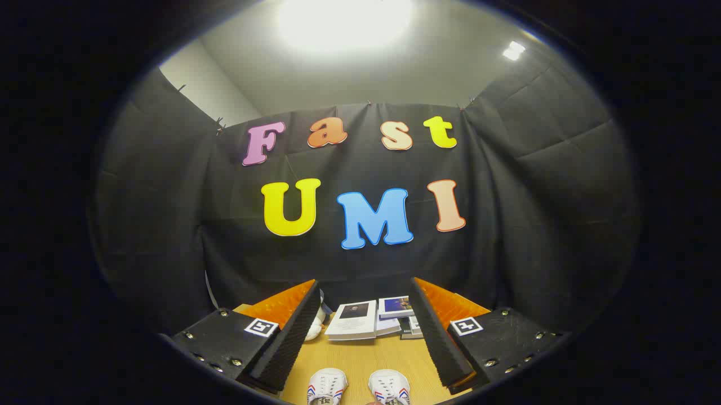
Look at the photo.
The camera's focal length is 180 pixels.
the point at (485, 92) depth estimate ... 0.766 m
camera-to-point at (368, 342) distance ... 0.465 m
viewer distance to the point at (368, 83) ... 1.854 m
sensor-to-point at (455, 100) distance ... 1.963 m
the point at (426, 153) depth (from camera) ... 0.978 m
